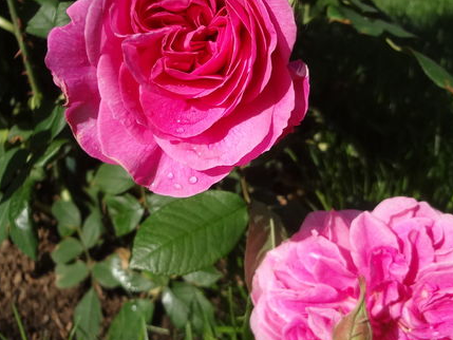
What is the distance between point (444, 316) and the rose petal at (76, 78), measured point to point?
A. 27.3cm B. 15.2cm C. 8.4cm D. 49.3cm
B. 15.2cm
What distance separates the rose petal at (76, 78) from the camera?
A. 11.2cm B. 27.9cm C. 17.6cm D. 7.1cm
B. 27.9cm
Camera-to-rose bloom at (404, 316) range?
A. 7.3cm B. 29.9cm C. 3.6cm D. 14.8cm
B. 29.9cm
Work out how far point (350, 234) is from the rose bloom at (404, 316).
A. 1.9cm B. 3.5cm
B. 3.5cm
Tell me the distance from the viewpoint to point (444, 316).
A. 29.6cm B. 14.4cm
A. 29.6cm
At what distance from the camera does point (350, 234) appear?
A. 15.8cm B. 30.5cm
B. 30.5cm
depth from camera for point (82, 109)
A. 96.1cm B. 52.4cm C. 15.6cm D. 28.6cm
D. 28.6cm
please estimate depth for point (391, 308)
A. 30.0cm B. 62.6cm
A. 30.0cm
